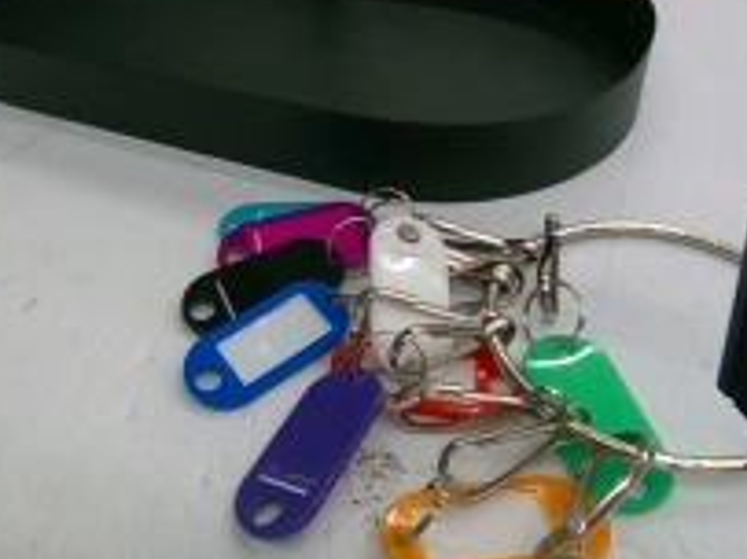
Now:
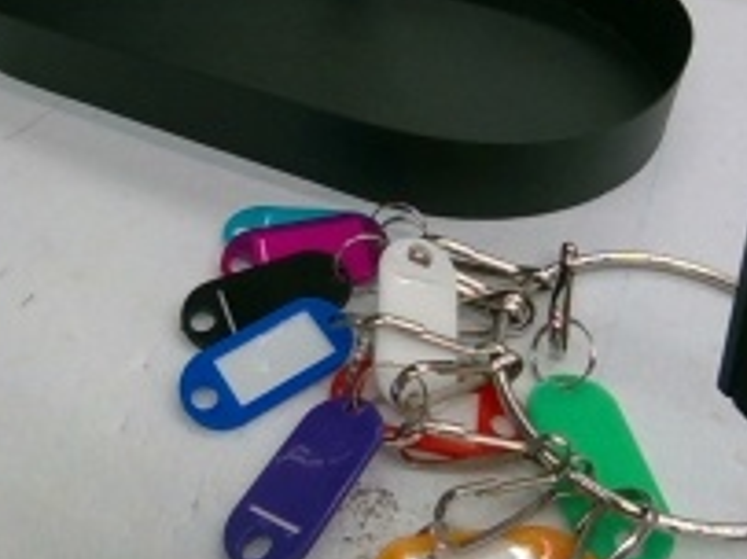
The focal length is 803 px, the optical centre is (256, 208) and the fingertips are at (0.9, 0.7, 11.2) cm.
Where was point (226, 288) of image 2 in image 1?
[223, 278]
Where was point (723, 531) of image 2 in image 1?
[719, 464]
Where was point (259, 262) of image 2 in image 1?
[254, 252]
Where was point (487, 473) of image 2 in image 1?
[487, 429]
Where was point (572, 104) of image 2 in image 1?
[546, 87]
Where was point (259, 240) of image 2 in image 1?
[253, 232]
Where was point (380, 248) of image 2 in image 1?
[370, 228]
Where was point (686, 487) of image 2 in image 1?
[681, 429]
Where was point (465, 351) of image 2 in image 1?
[458, 318]
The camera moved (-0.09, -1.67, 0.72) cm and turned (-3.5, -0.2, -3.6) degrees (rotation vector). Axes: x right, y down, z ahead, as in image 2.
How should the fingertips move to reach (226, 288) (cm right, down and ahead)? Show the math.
In image 1: (223, 278)
Lens distortion: small
Corrected for the turn = (223, 278) rotated by (3.5, 0.2, 3.6) degrees = (223, 227)
Parallax in y = 227 − 288 = -61 px
Pixels from centre = 227 − 208 = 19 px
Depth = (focal length × move down − pixels from centre × move ahead) / parallax = (803 × (-1.67) − 19 × 0.72) / (-61) = (-1341.01 − 13.68) / (-61) = -1354.69 / (-61) = 22.2 cm
Right of the camera = (x − centre x) × depth / focal length = (226 − 256) × 22.2 / 803 = -0.8 cm
Down from the camera = (y − centre y) × depth / focal length = (288 − 208) × 22.2 / 803 = 2.2 cm
From the fingertips = (right, down, depth) − fingertips = (-0.8, 2.2, 22.2) − (0.9, 0.7, 11.2) = (-1.7, 1.5, 11.0) cm
Between the fingers? no
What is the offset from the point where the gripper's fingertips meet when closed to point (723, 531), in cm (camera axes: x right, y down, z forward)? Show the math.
In image 1: (719, 464)
Lens distortion: small
Corrected for the turn = (719, 464) rotated by (3.5, 0.2, 3.6) degrees = (699, 439)
Parallax in y = 439 − 531 = -92 px
Pixels from centre = 439 − 208 = 231 px
Depth = (focal length × move down − pixels from centre × move ahead) / parallax = (803 × (-1.67) − 231 × 0.72) / (-92) = (-1341.01 − 166.32) / (-92) = -1507.33 / (-92) = 16.4 cm
Right of the camera = (x − centre x) × depth / focal length = (723 − 256) × 16.4 / 803 = 9.5 cm
Down from the camera = (y − centre y) × depth / focal length = (531 − 208) × 16.4 / 803 = 6.6 cm
From the fingertips = (right, down, depth) − fingertips = (9.5, 6.6, 16.4) − (0.9, 0.7, 11.2) = (8.6, 5.9, 5.2) cm
Between the fingers? no
